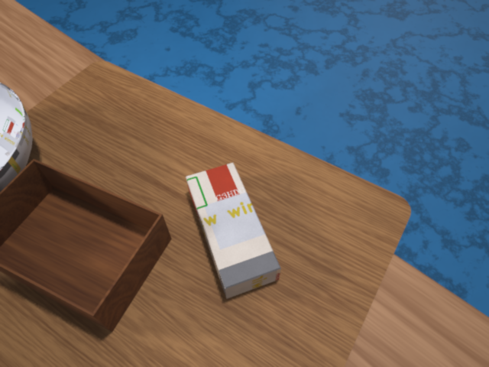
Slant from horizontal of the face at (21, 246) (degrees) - 0 deg
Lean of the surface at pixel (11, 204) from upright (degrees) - 0 deg
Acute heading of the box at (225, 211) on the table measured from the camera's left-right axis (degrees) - 70 deg
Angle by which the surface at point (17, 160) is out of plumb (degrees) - 5 deg
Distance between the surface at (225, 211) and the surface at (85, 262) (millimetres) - 116 mm
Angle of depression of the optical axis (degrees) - 55 deg
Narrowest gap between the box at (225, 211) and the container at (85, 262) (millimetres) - 26 mm
